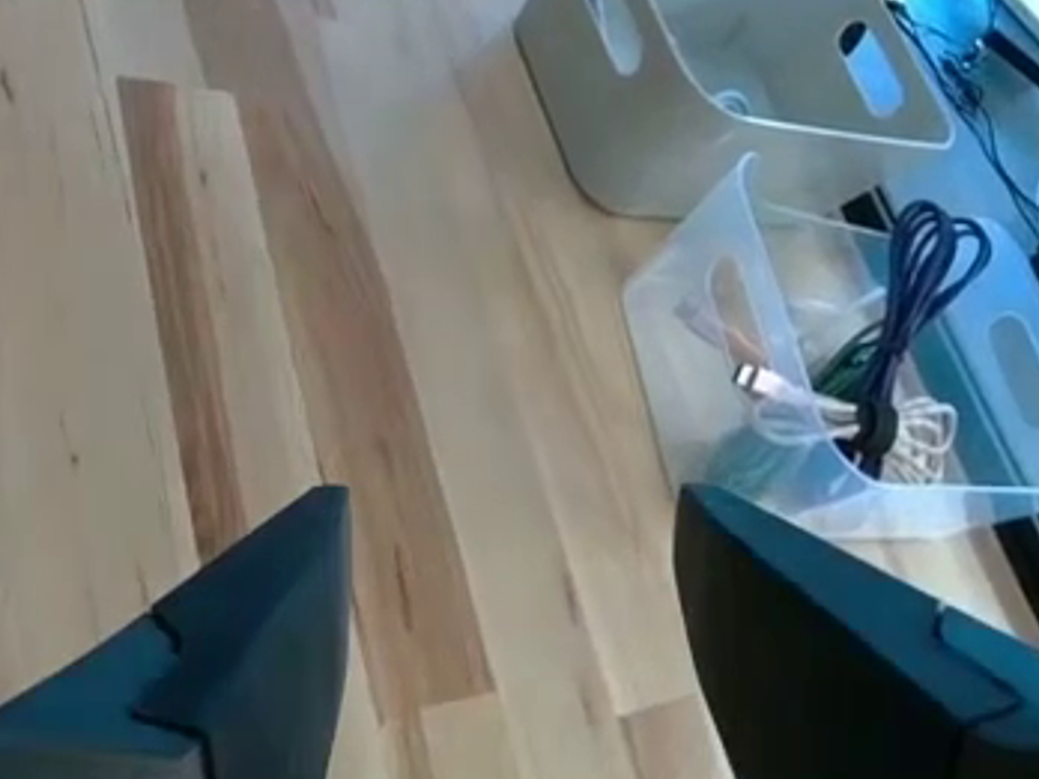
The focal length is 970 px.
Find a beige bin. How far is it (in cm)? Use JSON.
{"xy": [700, 25], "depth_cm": 52.4}
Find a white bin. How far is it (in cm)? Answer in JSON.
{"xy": [765, 270], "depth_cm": 34.6}
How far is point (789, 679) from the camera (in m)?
0.079
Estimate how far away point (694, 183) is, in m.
0.419
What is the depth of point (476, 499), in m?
0.337
